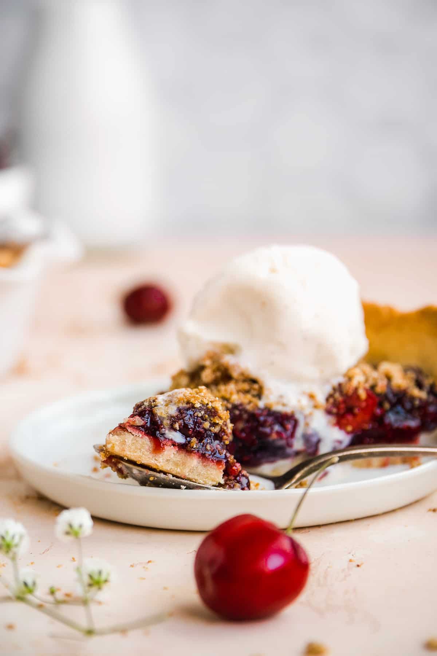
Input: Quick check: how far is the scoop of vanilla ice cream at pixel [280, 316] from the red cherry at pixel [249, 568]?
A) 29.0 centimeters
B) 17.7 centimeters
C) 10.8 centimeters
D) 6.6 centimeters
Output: C
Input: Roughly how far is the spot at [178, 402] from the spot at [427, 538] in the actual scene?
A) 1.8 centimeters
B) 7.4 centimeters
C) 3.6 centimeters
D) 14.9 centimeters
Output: B
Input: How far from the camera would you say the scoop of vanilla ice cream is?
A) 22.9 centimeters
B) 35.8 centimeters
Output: B
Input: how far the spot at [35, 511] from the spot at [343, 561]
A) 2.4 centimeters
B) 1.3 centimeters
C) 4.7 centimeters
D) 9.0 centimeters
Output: D
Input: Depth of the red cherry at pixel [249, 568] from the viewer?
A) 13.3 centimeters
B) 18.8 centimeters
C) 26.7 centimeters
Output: C
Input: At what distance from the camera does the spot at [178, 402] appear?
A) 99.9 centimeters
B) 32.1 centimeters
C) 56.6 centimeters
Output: B
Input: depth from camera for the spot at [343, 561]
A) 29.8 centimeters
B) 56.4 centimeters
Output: A
